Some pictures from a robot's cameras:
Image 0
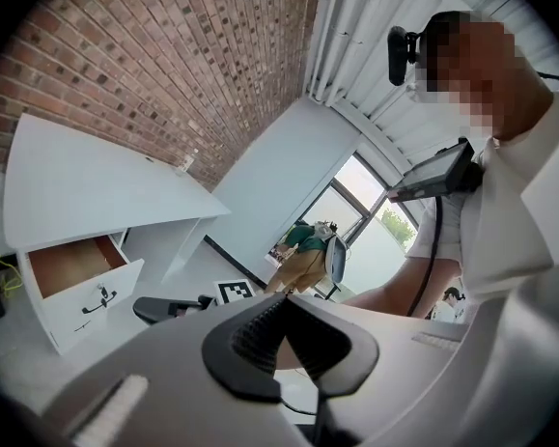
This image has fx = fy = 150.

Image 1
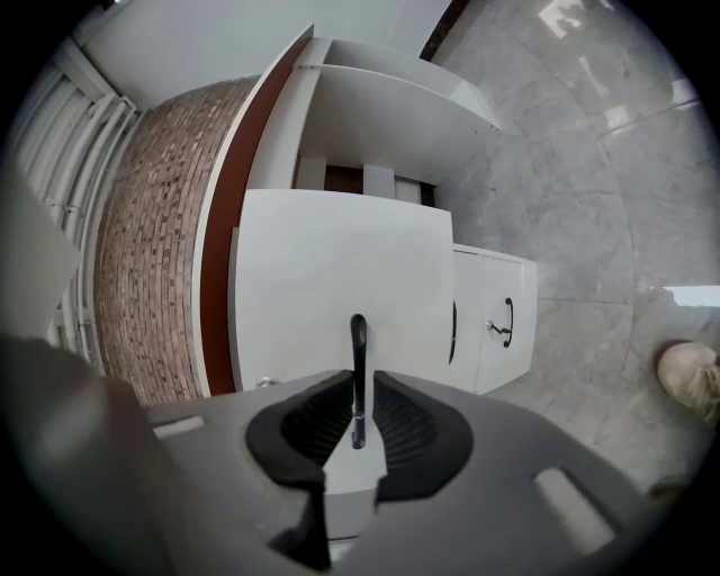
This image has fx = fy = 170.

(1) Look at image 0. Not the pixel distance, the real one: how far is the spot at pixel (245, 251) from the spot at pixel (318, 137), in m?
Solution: roughly 1.95 m
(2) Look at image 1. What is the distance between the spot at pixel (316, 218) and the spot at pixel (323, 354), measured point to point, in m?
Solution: 0.10 m or so.
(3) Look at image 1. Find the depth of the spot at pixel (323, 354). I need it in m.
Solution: Roughly 0.12 m.
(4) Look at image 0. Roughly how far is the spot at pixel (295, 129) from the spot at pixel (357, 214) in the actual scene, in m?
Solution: Roughly 1.68 m.
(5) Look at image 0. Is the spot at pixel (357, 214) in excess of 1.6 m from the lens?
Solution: Yes.
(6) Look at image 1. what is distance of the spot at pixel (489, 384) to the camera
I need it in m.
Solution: Looks like 0.31 m.
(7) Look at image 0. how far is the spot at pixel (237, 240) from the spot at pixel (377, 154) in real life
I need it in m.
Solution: approx 2.50 m
